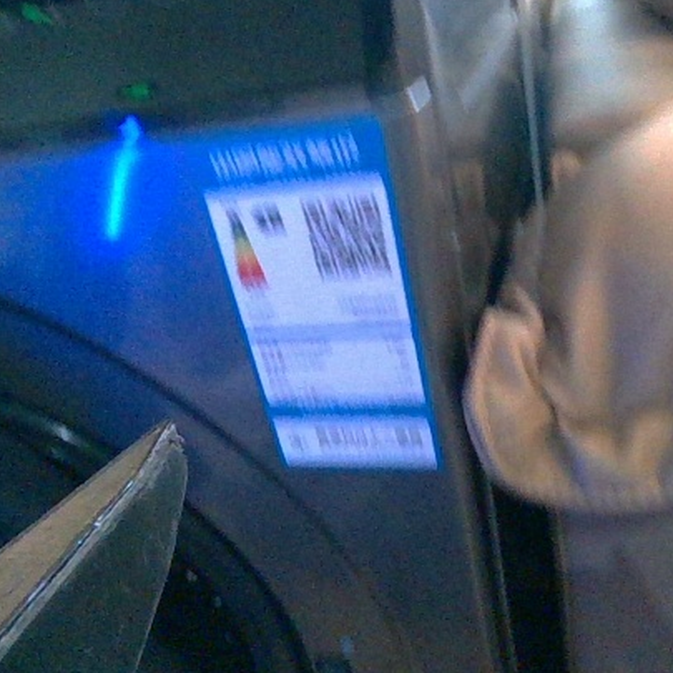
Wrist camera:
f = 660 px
Is the target, the blue-and-white label at pixel (328,314), left or right of where the fingers are? -> left
Going 7.3cm along the direction the fingers point: short of the blue-and-white label at pixel (328,314) still? Reply YES or NO. -> YES
